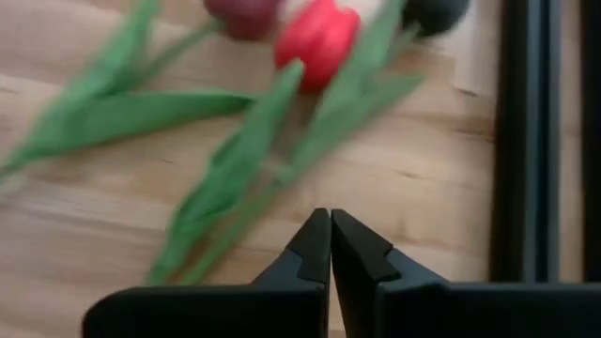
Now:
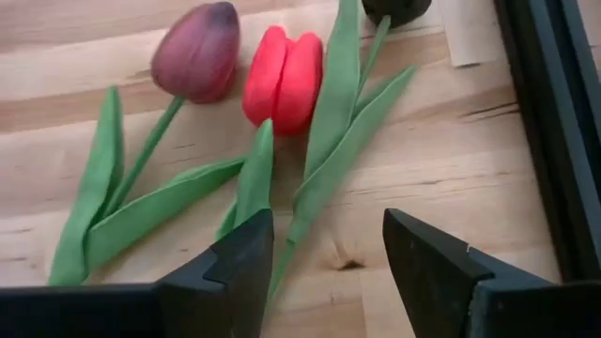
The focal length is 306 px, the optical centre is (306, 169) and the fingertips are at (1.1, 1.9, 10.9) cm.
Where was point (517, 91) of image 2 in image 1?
[497, 126]
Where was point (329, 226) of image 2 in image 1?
[312, 183]
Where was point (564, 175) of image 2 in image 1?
[515, 199]
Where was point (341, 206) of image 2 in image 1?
[327, 170]
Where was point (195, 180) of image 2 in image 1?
[209, 97]
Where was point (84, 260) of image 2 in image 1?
[65, 134]
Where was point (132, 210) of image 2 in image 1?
[140, 100]
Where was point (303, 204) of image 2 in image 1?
[300, 152]
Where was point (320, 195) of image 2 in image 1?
[315, 151]
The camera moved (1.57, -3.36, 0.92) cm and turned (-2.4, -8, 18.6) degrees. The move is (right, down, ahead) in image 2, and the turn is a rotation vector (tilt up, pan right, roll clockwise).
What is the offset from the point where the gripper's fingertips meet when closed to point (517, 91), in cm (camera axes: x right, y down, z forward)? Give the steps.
In image 1: (497, 126)
Lens distortion: small
Without the rotation = (497, 126) rotated by (2.4, 8, -18.6) degrees = (535, 35)
Parallax in y = 35 - 91 = -56 px
Pixels from centre = 35 - 169 = -134 px
Depth = (focal length * move down - pixels from centre * move ahead) / parallax = (306 * (-3.36) - (-134) * 0.92) / (-56) = (-1028.16 - (-123.28)) / (-56) = -904.88 / (-56) = 16.2 cm
Right of the camera = (x - centre x) * depth / focal length = (517 - 306) * 16.2 / 306 = 11.2 cm
Down from the camera = (y - centre y) * depth / focal length = (91 - 169) * 16.2 / 306 = -4.1 cm
Offset = (right, down, depth) - fingertips = (11.2, -4.1, 16.2) - (1.1, 1.9, 10.9) = (10.1, -6.0, 5.3) cm
If I closed now, would that point be between the fingertips? no
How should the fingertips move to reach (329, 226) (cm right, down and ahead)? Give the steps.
In image 1: (312, 183)
Lens distortion: small
Without the rotation = (312, 183) rotated by (2.4, 8, -18.6) degrees = (357, 161)
Parallax in y = 161 - 226 = -65 px
Pixels from centre = 161 - 169 = -8 px
Depth = (focal length * move down - pixels from centre * move ahead) / parallax = (306 * (-3.36) - (-8) * 0.92) / (-65) = (-1028.16 - (-7.36)) / (-65) = -1020.8 / (-65) = 15.7 cm
Right of the camera = (x - centre x) * depth / focal length = (329 - 306) * 15.7 / 306 = 1.2 cm
Down from the camera = (y - centre y) * depth / focal length = (226 - 169) * 15.7 / 306 = 2.9 cm
Offset = (right, down, depth) - fingertips = (1.2, 2.9, 15.7) - (1.1, 1.9, 10.9) = (0.1, 1.0, 4.8) cm
If I closed now, would that point be between the fingertips? no
